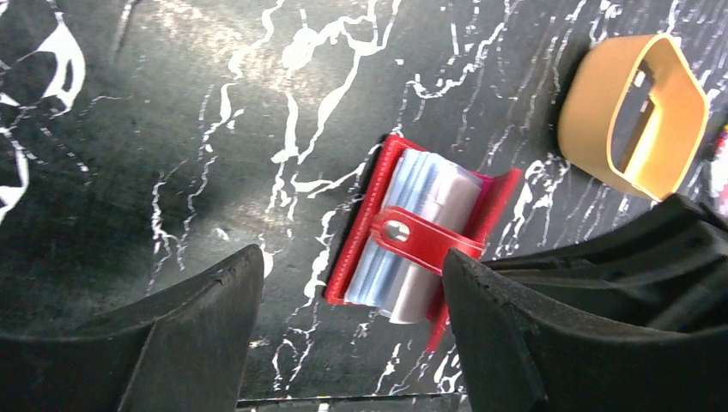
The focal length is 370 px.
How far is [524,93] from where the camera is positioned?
26.1 cm

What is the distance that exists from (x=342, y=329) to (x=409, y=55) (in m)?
0.168

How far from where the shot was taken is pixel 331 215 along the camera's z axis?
0.205 metres

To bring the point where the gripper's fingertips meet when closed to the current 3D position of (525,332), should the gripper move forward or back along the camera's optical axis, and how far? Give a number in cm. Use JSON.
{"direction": "back", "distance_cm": 7.2}

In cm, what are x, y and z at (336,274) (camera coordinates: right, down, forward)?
(-1.2, 3.7, 21.2)

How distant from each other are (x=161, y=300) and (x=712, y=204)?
782 mm

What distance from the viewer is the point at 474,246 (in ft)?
0.582

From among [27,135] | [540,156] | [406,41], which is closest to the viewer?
[27,135]

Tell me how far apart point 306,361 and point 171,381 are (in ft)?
0.531

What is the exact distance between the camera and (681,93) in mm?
343

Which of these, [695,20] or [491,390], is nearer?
[491,390]

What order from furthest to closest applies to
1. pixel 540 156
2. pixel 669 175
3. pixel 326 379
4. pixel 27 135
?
pixel 669 175 → pixel 540 156 → pixel 326 379 → pixel 27 135

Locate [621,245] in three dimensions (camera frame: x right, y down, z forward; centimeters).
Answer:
(13.7, 1.9, 19.0)

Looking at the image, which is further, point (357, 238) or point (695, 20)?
point (695, 20)

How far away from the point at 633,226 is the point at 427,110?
0.415ft

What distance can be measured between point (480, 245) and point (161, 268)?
0.485 ft

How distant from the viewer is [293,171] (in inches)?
7.24

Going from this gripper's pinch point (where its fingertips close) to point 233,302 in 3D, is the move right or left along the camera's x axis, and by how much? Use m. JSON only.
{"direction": "left", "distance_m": 0.036}

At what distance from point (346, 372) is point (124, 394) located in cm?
20.7

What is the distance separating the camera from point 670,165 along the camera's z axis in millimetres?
369

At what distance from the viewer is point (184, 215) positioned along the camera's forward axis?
0.162m

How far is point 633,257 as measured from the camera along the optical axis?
17.2cm

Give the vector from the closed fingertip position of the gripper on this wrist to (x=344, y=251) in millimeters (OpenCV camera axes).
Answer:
(-5, 6, 61)

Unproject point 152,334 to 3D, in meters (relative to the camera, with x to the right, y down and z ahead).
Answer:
(-0.039, 0.024, 0.070)

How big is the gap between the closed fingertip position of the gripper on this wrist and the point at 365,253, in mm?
63

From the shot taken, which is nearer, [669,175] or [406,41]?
[406,41]

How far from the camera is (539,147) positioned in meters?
0.291
